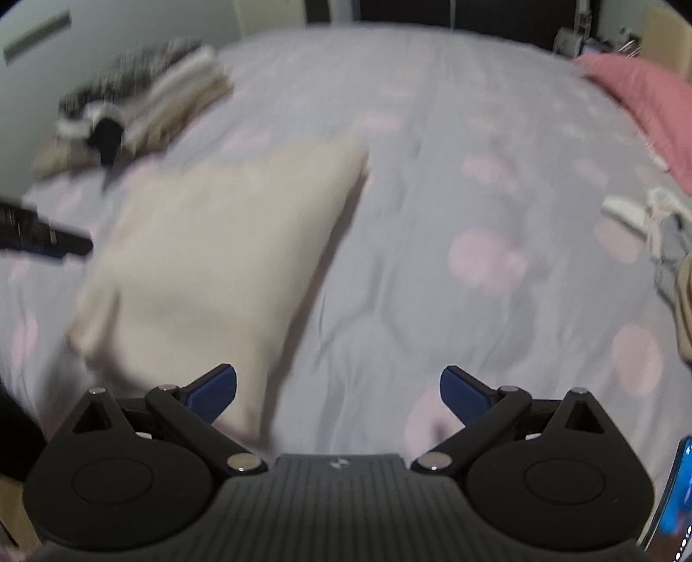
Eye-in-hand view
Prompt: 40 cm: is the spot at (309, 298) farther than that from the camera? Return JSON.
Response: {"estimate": false}

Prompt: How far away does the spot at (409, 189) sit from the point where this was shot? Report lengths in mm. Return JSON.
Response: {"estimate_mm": 327}

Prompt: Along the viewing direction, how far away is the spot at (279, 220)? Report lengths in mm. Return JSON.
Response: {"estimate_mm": 251}

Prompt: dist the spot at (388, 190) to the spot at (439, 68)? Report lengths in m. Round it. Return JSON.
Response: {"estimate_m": 0.57}

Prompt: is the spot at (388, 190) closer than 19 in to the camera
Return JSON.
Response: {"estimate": true}

